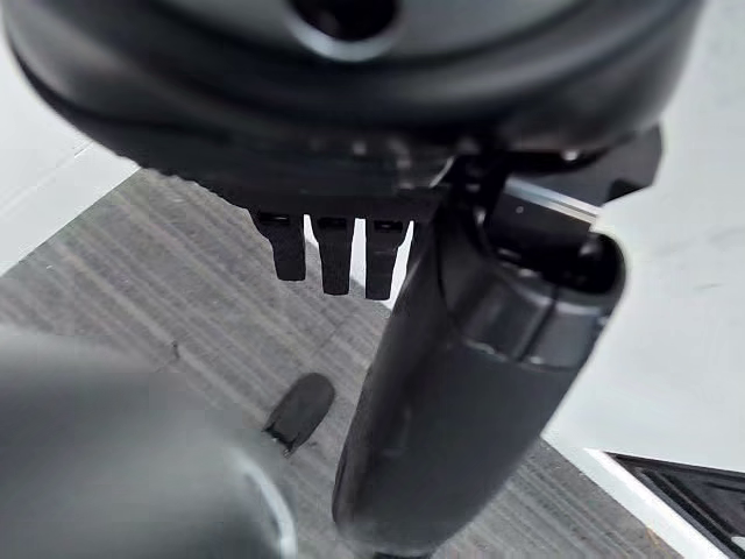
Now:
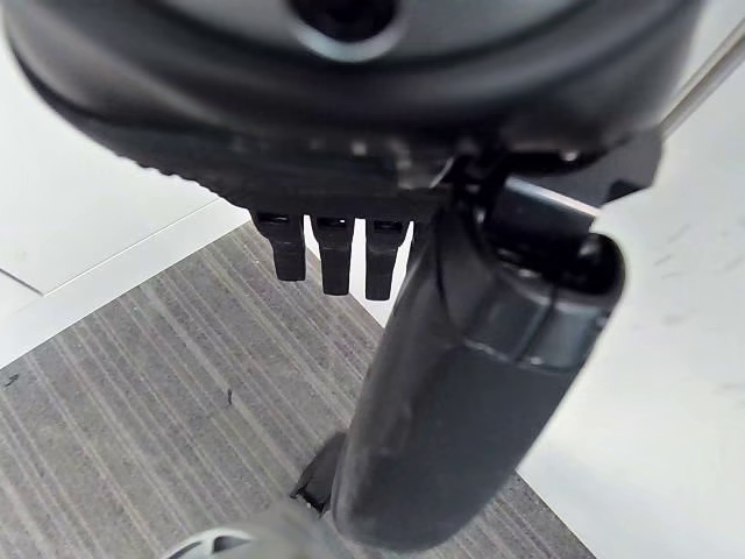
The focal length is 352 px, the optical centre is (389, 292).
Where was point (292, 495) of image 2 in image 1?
[259, 434]
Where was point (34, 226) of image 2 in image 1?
out of view
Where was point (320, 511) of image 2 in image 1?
[289, 449]
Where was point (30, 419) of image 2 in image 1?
out of view
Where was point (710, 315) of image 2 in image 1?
hidden
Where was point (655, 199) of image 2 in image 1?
hidden
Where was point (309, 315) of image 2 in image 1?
[249, 254]
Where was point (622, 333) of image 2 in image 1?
hidden
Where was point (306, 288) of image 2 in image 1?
[243, 225]
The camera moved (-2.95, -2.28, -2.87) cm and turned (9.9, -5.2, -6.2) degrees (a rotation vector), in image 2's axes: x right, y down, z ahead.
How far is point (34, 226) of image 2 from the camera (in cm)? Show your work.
Same point in image 1: out of view, so can't triangulate
Depth by eye ~ 44.4 cm
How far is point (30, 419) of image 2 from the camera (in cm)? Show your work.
Same point in image 1: out of view, so can't triangulate
Depth by eye ~ 54.7 cm
